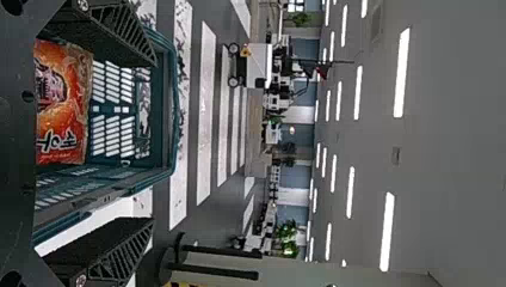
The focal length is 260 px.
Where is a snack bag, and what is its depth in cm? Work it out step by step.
Location: (63, 62)
Edge pixels: (63, 46), (65, 163)
Size in the image = √((65 − 63)² + (163 − 46)²) = 117 px
Real size ≈ 15.2 cm
Depth = focal length × real size ÷ size in the image = 260 × 15.2 ÷ 117 = 33.8 cm
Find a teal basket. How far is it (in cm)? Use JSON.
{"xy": [134, 128], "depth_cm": 42.2}
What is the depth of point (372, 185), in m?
4.779
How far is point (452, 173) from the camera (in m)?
2.517
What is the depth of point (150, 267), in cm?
217.0
